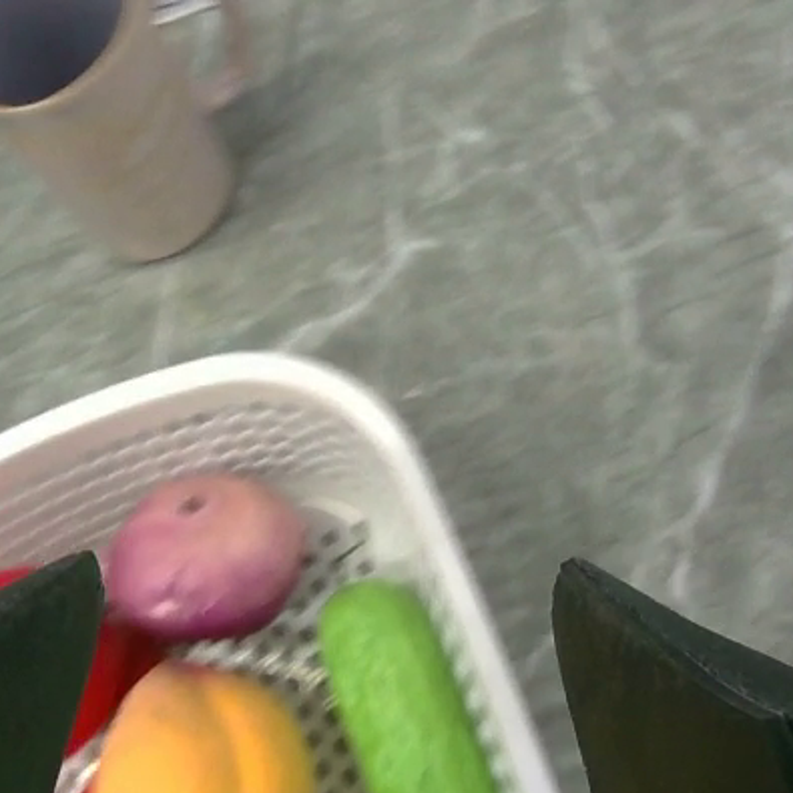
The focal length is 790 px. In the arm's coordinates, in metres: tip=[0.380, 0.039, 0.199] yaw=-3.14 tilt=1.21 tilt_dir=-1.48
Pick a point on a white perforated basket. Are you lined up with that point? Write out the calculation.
White perforated basket: pixel (41, 492)
Spot straight below the gripper: (432, 652)
Gap right in the image ≈ -0.158 m
Gap up in the image ≈ 0.066 m
Image right, in the arm's axes = (cos(yaw), sin(yaw)) = (cos(-3.14), sin(-3.14)) = (-1.000, -0.002)
Image up, in the arm's axes = (-sin(yaw), cos(yaw)) = (0.002, -1.000)
Move = gap right · image right + gap up · image up = -0.158 · (-1.000, -0.002) + 0.066 · (0.002, -1.000) = (0.158, -0.066) m
New position = tip + move = (0.380, 0.039) + (0.158, -0.066) = (0.538, -0.027) m
Length of the move = √(0.158² + (-0.066)²) = 0.171 m
Lined up (within 0.02 m)? 0.171 ≥ 0.02, so no
